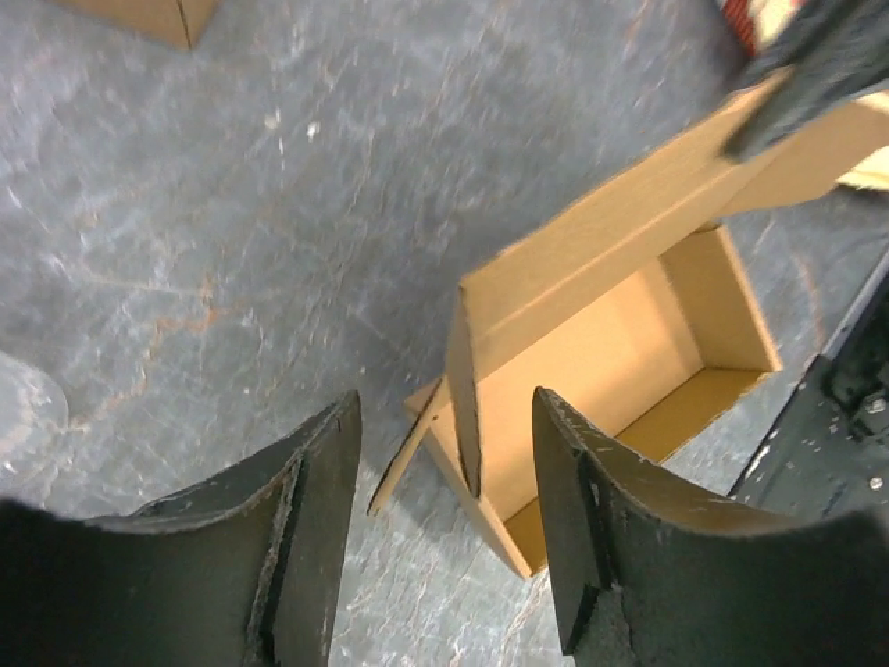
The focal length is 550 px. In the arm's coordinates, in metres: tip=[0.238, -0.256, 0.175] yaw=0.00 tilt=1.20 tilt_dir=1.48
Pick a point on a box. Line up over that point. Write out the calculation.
Box: at (174, 21)
Going straight down, the gripper lands at: (381, 461)
Gap right in the picture ≈ -0.132 m
Gap up in the picture ≈ 0.243 m
Picture right, in the arm's axes = (cos(yaw), sin(yaw)) = (cos(0.00), sin(0.00)) = (1.000, 0.000)
Picture up, in the arm's axes = (-sin(yaw), cos(yaw)) = (0.000, 1.000)
Move = gap right × picture right + gap up × picture up = -0.132 × (1.000, 0.000) + 0.243 × (0.000, 1.000) = (-0.132, 0.243) m
Target = tip + move = (0.238, -0.256) + (-0.132, 0.243) = (0.106, -0.013) m
Length of the move = √((-0.132)² + 0.243²) = 0.277 m
Lined up to begin with (within 0.02 m)? 0.277 ≥ 0.02, so no
